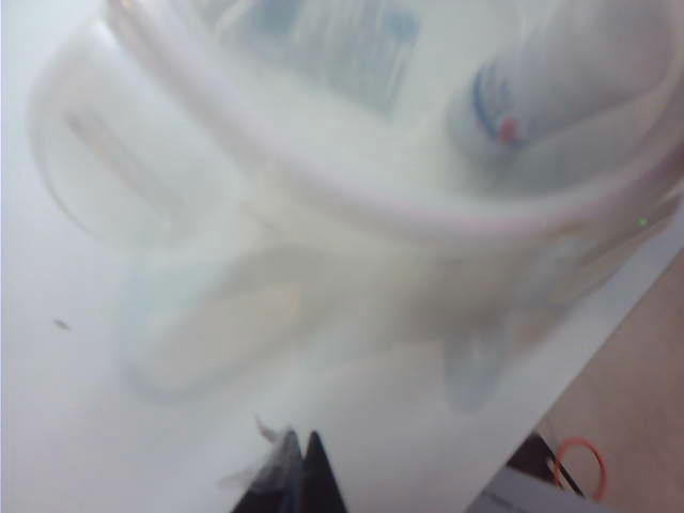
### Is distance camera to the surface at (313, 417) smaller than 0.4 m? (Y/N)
Y

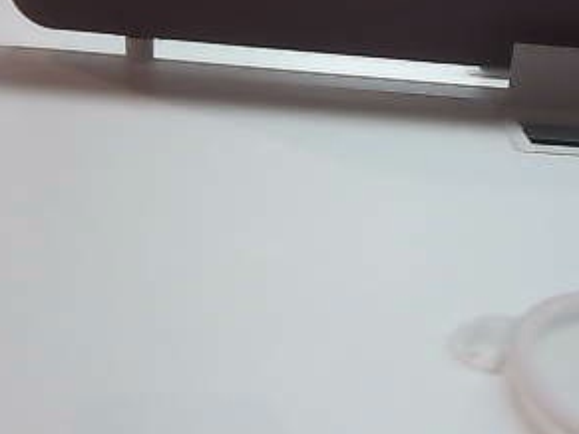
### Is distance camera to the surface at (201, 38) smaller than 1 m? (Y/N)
Y

